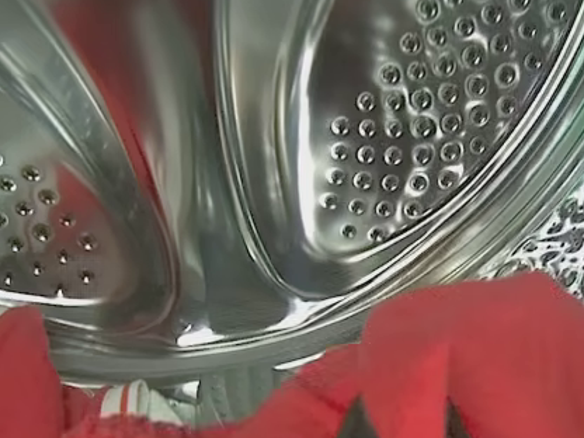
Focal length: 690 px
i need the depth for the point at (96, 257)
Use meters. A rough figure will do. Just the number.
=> 0.39
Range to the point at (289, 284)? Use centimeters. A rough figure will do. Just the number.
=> 39
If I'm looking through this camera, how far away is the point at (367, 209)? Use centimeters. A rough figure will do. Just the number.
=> 38
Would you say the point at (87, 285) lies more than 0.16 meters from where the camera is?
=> yes
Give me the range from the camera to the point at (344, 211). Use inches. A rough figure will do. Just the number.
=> 15
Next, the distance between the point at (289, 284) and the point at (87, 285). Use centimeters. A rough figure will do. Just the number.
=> 11
